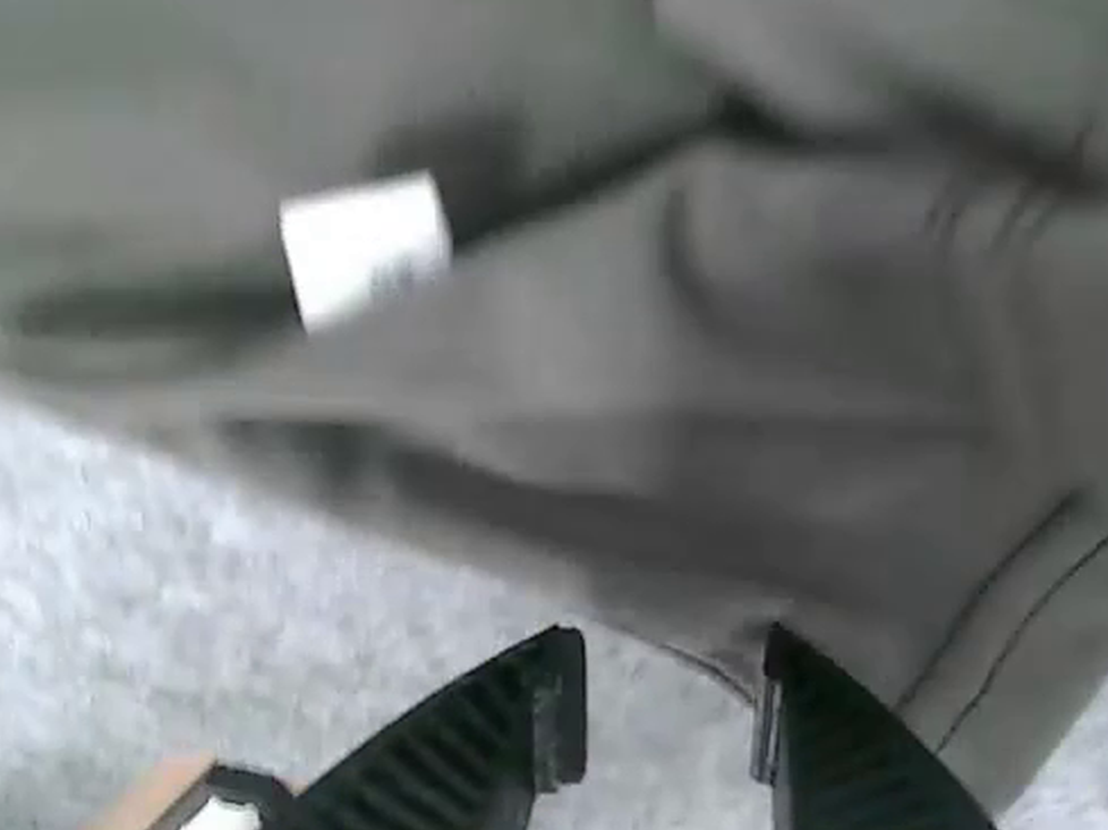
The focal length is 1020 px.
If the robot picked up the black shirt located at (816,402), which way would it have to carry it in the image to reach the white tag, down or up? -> Up
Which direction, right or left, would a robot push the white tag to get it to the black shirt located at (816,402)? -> Right
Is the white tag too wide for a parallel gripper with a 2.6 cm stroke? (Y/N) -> N
